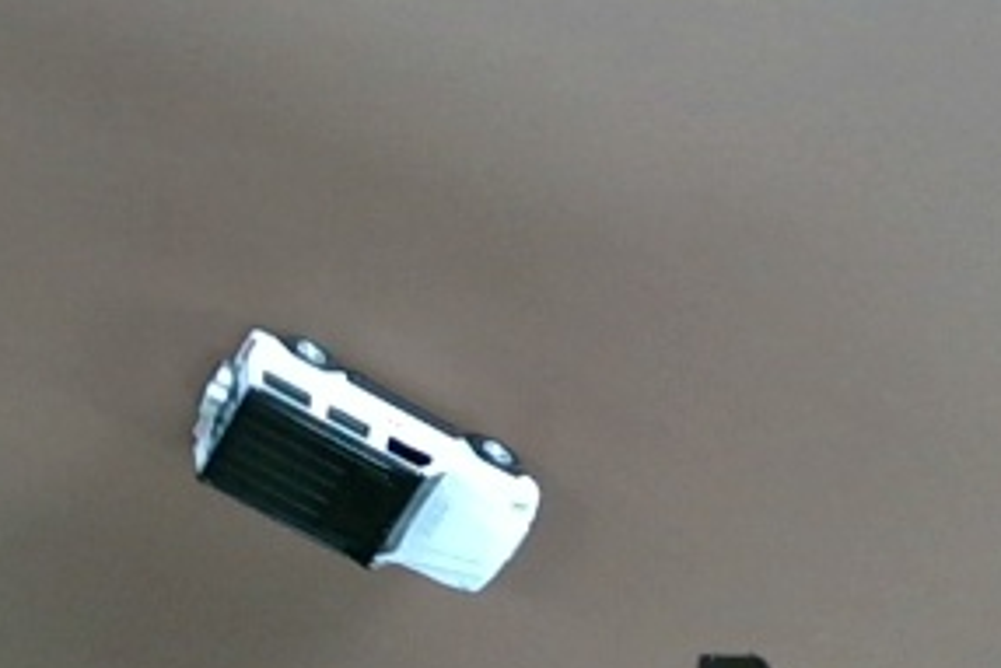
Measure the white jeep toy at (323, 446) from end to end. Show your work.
Actual span: about 12.7 cm
Opposite edges: (211, 386), (513, 548)
Span in pixels = sqrt((513 - 211)^2 + (548 - 386)^2) = 343 px
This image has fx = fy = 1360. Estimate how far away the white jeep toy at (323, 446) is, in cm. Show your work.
Depth = focal length * actual span / span in pixels = 1360 * 12.7 / 343 = 50.4 cm
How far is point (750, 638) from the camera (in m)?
0.538
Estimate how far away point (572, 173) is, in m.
0.499
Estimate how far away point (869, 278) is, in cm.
50.5
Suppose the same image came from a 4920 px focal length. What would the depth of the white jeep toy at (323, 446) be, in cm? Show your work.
Depth = focal length * actual span / span in pixels = 4920 * 12.7 / 343 = 182.2 cm
